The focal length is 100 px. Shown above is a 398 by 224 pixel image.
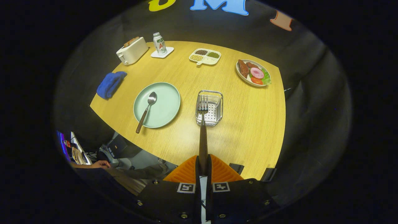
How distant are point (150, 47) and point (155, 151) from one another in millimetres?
873

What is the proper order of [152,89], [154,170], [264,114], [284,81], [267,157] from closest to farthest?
[267,157], [264,114], [152,89], [284,81], [154,170]

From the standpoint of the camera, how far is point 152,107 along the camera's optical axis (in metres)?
0.387

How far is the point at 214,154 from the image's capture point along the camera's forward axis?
0.327 metres

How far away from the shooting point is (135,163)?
1.056 metres

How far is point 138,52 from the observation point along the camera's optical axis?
455 mm

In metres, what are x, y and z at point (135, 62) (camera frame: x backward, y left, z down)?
(-0.496, 0.459, -0.423)

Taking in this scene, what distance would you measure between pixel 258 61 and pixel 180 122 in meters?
0.660

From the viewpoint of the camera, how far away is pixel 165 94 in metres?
0.401

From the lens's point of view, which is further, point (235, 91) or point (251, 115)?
point (235, 91)

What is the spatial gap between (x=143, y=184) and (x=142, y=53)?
2.952ft

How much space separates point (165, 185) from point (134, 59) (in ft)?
2.481

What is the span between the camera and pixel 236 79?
17.36 inches

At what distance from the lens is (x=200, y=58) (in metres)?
0.471

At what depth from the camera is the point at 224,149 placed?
0.332 m

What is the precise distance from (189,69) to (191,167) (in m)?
0.490

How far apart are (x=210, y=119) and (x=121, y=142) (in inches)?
36.69

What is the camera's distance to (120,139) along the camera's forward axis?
2.400 ft

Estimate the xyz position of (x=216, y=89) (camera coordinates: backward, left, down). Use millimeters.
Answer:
(-417, -65, -127)

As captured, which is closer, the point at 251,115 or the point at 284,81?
the point at 251,115

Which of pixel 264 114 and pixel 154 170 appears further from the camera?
pixel 154 170

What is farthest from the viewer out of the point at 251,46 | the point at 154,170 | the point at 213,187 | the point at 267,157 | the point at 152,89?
the point at 154,170

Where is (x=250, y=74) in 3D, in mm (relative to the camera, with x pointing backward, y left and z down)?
(-440, -247, -244)
